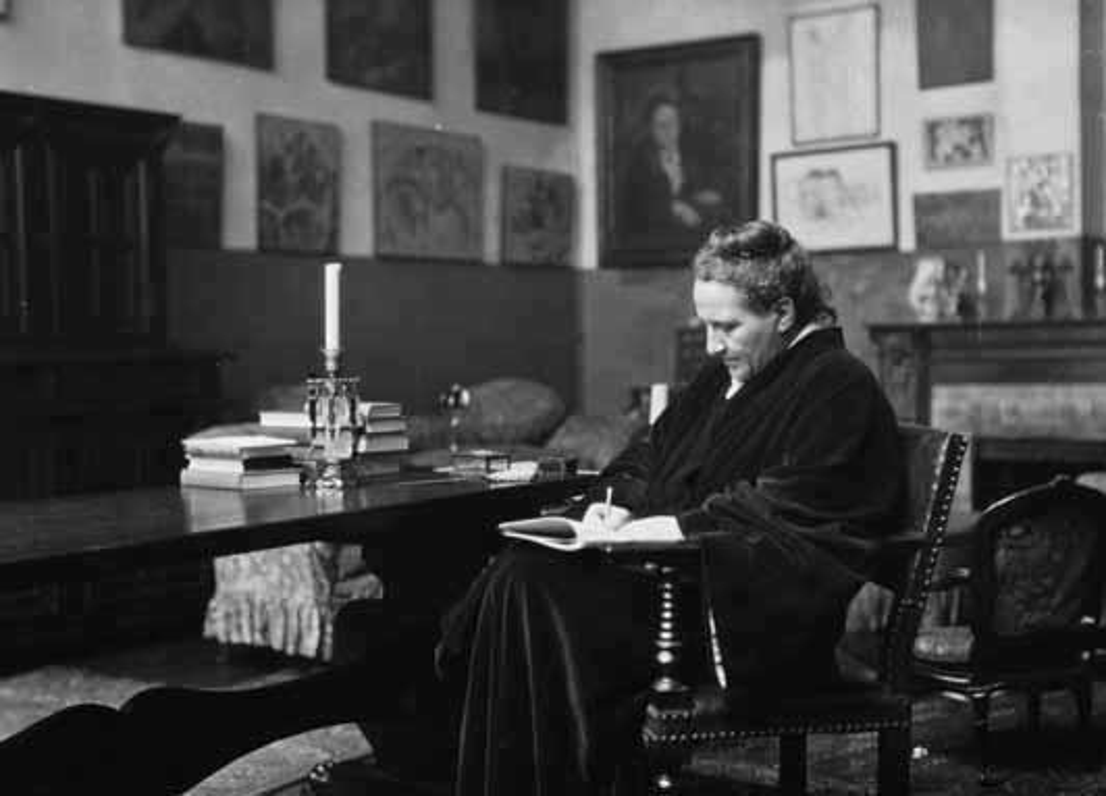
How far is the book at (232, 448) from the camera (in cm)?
429.7
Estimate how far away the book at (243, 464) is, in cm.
428.9
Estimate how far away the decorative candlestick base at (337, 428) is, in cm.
433.6
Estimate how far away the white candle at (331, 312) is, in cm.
425.8
